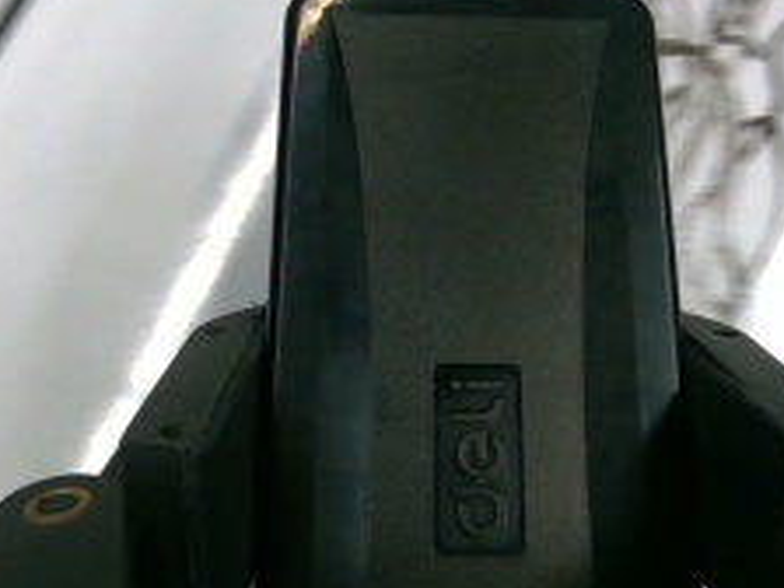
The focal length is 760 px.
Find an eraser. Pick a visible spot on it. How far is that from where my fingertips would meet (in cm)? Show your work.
Where the fingertips would meet: at (460, 369), depth ≈ 11.4 cm
Eraser: at (467, 372), depth ≈ 7.9 cm
Ahead = object depth - fingertip depth = 7.9 - 11.4 = -3.5 cm
Right of the fingertips ≈ -0.2 cm
Down from the fingertips ≈ -0.2 cm
Straight-line distance = sqrt(ahead^2 + right^2 + down^2) = sqrt((-3.5)^2 + (-0.2)^2 + (-0.2)^2) = 3.5 cm
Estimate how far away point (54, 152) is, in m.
0.13
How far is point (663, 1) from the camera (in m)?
0.13
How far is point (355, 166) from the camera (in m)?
0.09
